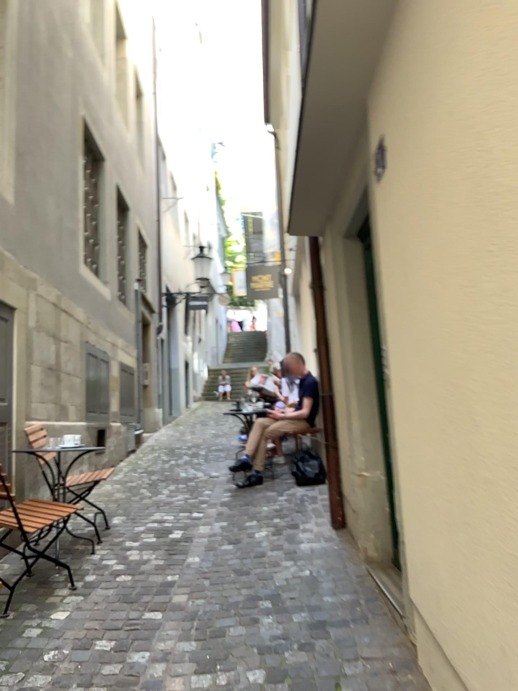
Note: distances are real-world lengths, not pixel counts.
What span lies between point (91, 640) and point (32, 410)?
7.64 feet

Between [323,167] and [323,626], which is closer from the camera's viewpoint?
[323,626]

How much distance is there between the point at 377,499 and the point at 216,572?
1082 mm

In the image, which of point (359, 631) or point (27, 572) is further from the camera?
point (27, 572)

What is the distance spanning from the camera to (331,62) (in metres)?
2.39

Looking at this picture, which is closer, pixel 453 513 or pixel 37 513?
pixel 453 513

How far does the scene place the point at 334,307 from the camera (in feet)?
13.2

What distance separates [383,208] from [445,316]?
917 millimetres

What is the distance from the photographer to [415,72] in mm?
1893

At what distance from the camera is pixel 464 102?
1477mm

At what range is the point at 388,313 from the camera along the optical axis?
2.47m

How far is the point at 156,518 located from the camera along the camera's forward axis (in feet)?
15.9

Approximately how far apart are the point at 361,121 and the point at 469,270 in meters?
1.52

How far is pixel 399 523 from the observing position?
254 cm

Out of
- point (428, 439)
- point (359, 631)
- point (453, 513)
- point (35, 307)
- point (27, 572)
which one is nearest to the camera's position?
point (453, 513)

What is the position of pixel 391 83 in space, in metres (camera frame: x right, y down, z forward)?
(0.50, -0.99, 2.21)

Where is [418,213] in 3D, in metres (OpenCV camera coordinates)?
(0.53, -0.43, 1.94)

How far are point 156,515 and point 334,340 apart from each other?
87.7 inches

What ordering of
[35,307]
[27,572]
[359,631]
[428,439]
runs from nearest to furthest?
1. [428,439]
2. [359,631]
3. [27,572]
4. [35,307]

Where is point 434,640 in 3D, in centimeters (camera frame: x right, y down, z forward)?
(61, 104, 205)

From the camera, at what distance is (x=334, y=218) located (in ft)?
13.5

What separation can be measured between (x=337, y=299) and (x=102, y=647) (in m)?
2.48

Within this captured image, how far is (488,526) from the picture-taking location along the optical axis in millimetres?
1453
